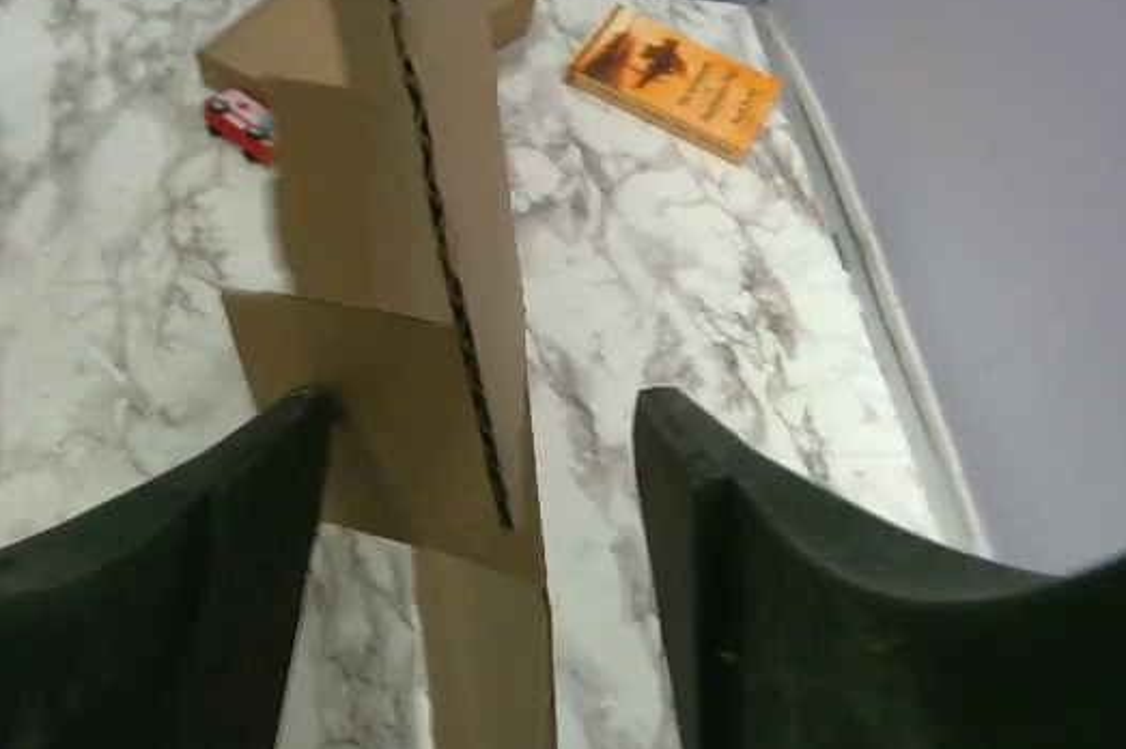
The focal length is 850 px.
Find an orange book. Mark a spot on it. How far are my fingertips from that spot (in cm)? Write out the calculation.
Where the fingertips would meet: pixel (479, 403), depth ≈ 14.9 cm
Orange book: pixel (672, 80), depth ≈ 75.9 cm
Ahead = object depth - fingertip depth = 75.9 - 14.9 = 61.0 cm
Right of the fingertips ≈ 14.5 cm
Down from the fingertips ≈ -21.4 cm
Straight-line distance = √(ahead² + right² + down²) = √(61.0² + 14.5² + (-21.4)²) = 66.3 cm
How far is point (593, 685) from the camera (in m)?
0.466
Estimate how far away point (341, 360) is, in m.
0.148
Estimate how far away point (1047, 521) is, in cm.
52.9
